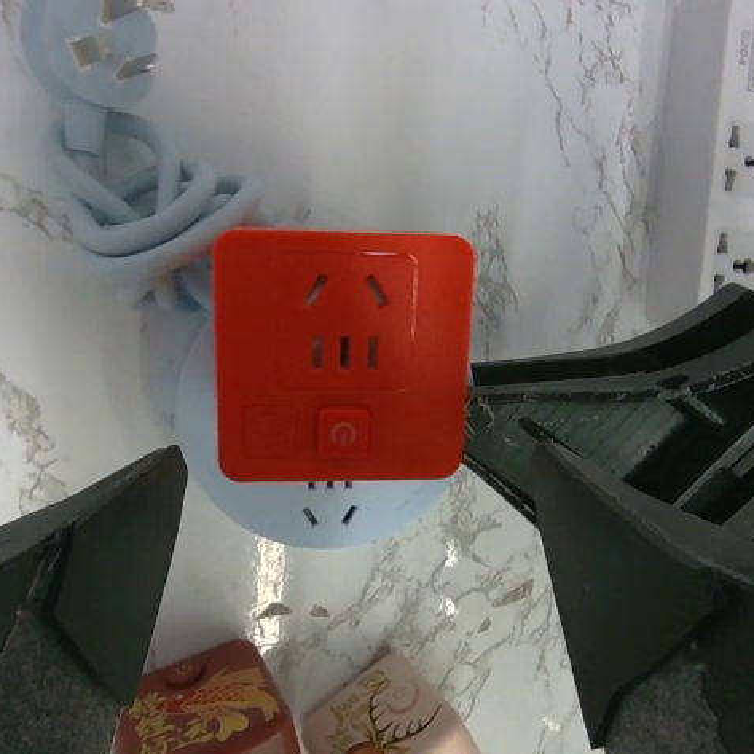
Query: I need the white power strip at (x=721, y=160) at the orange-red cube socket at (x=345, y=325). Do I move it left or right in the picture?
Result: Left.
Query: I need the image direction: is the white power strip at (x=721, y=160) up or down from the orange-red cube socket at (x=345, y=325) in this shot?
Result: Up.
Query: Moving the white power strip at (x=721, y=160) so it sits at the orange-red cube socket at (x=345, y=325): farther from the camera, or closer to the camera?
Result: Closer.
